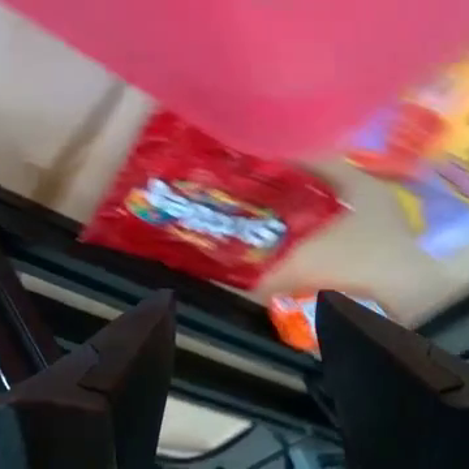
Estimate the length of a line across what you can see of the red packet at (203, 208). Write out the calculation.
Physical size ≈ 8.0 cm
Edge pixels: (120, 173), (294, 248)
Size in pixels = √((294 - 120)² + (248 - 173)²) = 189 px
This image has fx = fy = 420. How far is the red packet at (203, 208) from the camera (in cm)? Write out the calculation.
Distance from the camera = focal length · physical size / size in pixels = 420 · 8.0 / 189 = 17.8 cm
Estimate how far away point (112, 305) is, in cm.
18.8
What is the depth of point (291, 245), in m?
0.18
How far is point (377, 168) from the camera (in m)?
0.15
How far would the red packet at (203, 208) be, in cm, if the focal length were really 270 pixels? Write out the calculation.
Distance from the camera = focal length · physical size / size in pixels = 270 · 8.0 / 189 = 11.4 cm
